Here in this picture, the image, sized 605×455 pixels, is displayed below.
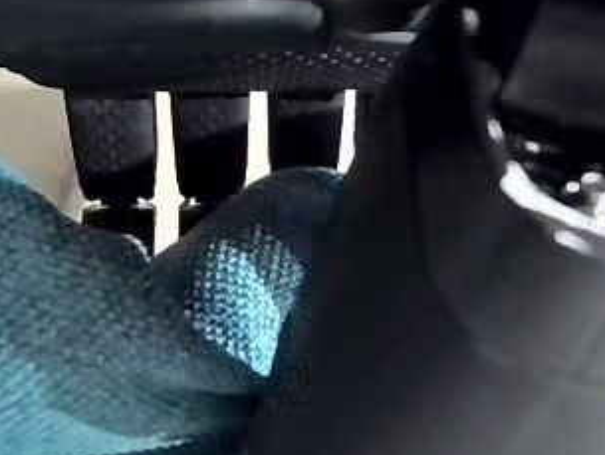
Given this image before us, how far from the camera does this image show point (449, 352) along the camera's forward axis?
6.8cm

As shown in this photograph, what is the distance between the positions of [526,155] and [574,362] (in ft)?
0.072

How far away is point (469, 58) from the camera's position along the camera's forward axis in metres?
0.063

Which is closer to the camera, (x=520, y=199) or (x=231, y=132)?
(x=520, y=199)

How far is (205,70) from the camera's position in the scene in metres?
0.083

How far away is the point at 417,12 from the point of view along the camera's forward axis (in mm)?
69

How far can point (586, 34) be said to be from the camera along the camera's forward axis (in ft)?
0.205

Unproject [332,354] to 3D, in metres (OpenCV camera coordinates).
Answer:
(0.004, 0.016, 0.079)

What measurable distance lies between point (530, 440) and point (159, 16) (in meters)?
0.062

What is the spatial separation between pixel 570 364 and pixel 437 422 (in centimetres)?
1.6

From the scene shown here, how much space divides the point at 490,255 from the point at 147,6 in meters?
0.045

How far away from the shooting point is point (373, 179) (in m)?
0.073

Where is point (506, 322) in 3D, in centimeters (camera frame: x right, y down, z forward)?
(2.1, 0.9, 6.4)

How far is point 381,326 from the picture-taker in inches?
2.85

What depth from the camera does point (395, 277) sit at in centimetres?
7.0

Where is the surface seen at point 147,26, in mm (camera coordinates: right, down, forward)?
(-18, -24, 68)

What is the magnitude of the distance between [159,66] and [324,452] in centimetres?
5.5

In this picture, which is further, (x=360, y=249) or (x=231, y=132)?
(x=231, y=132)

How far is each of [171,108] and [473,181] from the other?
83 mm

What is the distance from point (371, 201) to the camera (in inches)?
2.87
